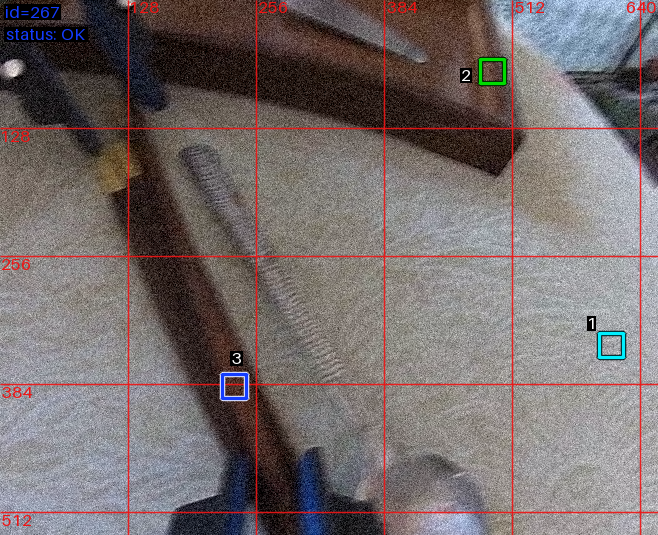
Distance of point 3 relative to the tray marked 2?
20.8 centimeters
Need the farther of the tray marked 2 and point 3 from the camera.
The more distant is the tray marked 2.
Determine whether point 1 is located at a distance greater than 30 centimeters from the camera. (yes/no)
no
